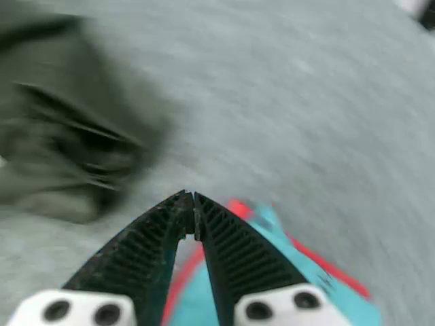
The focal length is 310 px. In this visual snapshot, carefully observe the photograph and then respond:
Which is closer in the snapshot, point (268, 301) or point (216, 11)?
point (268, 301)

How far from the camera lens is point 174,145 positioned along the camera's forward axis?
25.1 cm

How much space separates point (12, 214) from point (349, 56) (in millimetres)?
306

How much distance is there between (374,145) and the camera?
294mm

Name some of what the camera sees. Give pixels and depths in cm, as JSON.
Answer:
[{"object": "olive shirt", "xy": [61, 156], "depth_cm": 22.2}, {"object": "teal shirt", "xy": [271, 225], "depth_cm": 24.8}]

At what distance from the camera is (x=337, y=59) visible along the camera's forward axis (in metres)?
0.276

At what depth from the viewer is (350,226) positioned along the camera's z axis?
0.298 m

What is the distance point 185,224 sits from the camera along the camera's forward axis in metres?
0.126

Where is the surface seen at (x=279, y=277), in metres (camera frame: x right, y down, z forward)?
(0.018, 0.033, 0.087)

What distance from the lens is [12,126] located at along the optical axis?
0.214 meters

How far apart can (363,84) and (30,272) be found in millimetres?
321

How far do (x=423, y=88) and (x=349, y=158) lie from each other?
103 mm

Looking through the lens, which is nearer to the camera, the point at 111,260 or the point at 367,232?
the point at 111,260

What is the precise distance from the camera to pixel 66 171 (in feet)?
0.741

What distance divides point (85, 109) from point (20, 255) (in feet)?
0.408

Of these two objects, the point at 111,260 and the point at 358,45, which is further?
the point at 358,45

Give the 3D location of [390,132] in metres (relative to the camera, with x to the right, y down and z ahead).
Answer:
(0.169, -0.025, 0.297)

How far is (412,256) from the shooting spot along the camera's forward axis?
1.053ft
